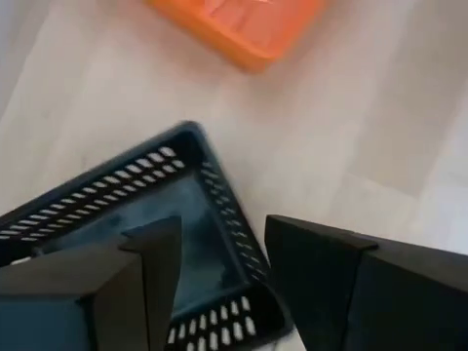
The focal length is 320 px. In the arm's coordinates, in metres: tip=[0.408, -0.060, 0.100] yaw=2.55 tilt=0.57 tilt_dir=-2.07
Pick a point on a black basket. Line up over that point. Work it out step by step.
Black basket: pixel (122, 209)
Spot straight below the gripper: (218, 240)
Offset right in the image ≈ -0.061 m
Offset up in the image ≈ 0.021 m
Image right, in the arm's axes = (cos(yaw), sin(yaw)) = (cos(2.55), sin(2.55)) = (-0.830, 0.558)
Image up, in the arm's axes = (-sin(yaw), cos(yaw)) = (-0.558, -0.830)
Move = offset right × image right + offset up × image up = -0.061 × (-0.830, 0.558) + 0.021 × (-0.558, -0.830) = (0.039, -0.051) m
New position = tip + move = (0.408, -0.060) + (0.039, -0.051) = (0.447, -0.111) m
Length of the move = √(0.039² + (-0.051)²) = 0.064 m
Lined up before the move (within 0.02 m)? 0.064 ≥ 0.02, so no
